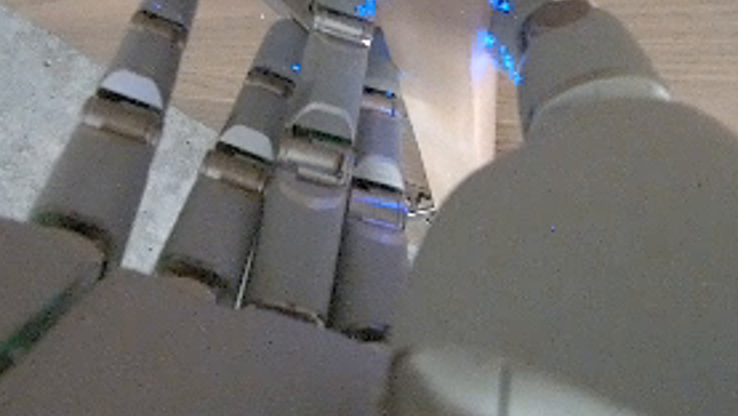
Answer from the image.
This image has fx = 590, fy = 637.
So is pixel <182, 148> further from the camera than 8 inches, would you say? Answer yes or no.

Yes

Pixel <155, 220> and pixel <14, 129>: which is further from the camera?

Pixel <155, 220>

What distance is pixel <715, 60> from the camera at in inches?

6.5 inches

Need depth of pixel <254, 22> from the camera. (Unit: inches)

9.6 inches

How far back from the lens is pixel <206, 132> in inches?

18.3 inches

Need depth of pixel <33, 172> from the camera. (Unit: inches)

14.4 inches

